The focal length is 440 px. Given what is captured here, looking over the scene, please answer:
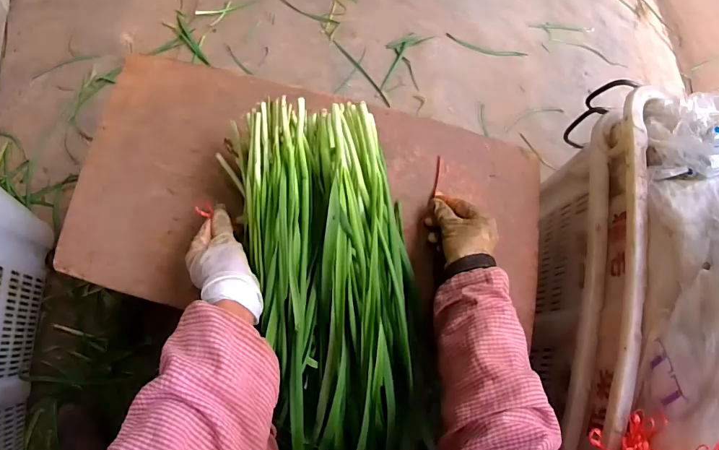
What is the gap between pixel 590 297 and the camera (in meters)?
0.507

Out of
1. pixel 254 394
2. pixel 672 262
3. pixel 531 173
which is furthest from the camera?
pixel 531 173

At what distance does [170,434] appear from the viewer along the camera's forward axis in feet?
0.854

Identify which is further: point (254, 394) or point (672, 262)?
point (672, 262)

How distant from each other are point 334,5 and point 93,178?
2.378 feet

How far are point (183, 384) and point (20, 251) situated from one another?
47.1 cm

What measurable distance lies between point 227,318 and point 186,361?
0.048 metres

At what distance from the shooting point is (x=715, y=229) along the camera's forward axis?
376 mm

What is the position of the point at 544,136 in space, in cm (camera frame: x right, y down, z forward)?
(44.9, -20.6, 98.8)

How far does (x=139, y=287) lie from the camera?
1.463ft

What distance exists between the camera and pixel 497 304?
1.338 feet

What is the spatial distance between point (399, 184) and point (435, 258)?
0.099 metres

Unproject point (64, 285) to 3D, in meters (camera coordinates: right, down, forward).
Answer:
(-0.527, 0.119, 0.663)

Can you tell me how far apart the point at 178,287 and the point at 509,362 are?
352 mm

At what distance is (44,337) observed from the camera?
0.627m

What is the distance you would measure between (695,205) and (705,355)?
17.4 centimetres

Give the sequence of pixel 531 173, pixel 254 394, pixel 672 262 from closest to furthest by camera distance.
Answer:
pixel 254 394, pixel 672 262, pixel 531 173

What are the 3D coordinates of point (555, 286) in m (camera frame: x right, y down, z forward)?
(0.301, 0.097, 0.630)

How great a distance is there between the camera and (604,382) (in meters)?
0.463

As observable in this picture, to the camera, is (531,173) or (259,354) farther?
(531,173)

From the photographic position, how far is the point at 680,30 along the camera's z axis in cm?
133.4

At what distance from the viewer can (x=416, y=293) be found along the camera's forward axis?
19.09 inches
